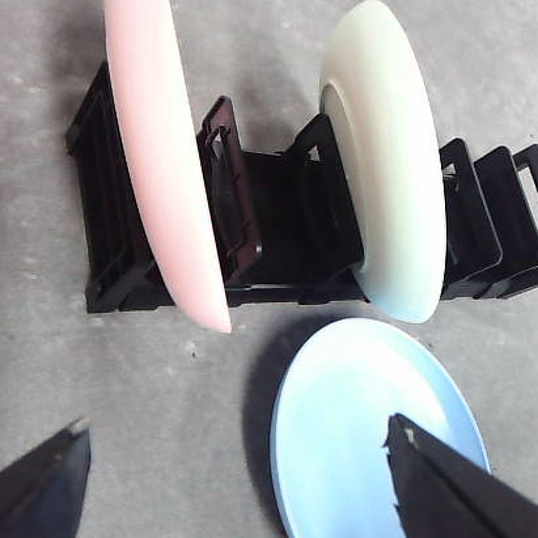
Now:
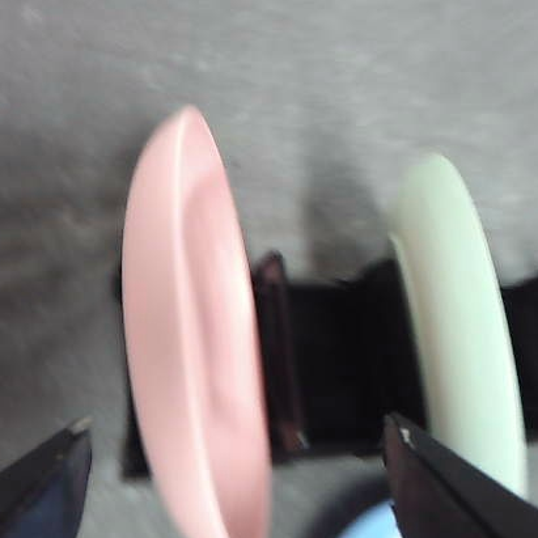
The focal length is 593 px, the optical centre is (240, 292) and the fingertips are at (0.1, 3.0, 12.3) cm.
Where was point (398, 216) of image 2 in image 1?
[336, 59]
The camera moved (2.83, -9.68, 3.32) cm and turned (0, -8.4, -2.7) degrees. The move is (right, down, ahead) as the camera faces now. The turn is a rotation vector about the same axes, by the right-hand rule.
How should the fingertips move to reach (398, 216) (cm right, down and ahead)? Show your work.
Match in image 1: (336, 59)
Lens distortion: small
Without the rotation = (336, 59) rotated by (0, 8.4, 2.7) degrees = (440, 57)
Disparity in y = 57 - 216 = -159 px
Pixels from centre = 57 - 292 = -235 px
Depth = (focal length * move down - pixels from centre * move ahead) / disparity = (593 * (-9.68) - (-235) * 3.32) / (-159) = (-5740.24 - (-780.2)) / (-159) = -4960.04 / (-159) = 31.2 cm
Right of the camera = (x - centre x) * depth / focal length = (398 - 240) * 31.2 / 593 = 8.3 cm
Down from the camera = (y - centre y) * depth / focal length = (216 - 292) * 31.2 / 593 = -4.0 cm
From the fingertips = (right, down, depth) - fingertips = (8.3, -4.0, 31.2) - (0.1, 3.0, 12.3) = (8.2, -7.0, 18.9) cm
Would closing now pinch that exact spot? no
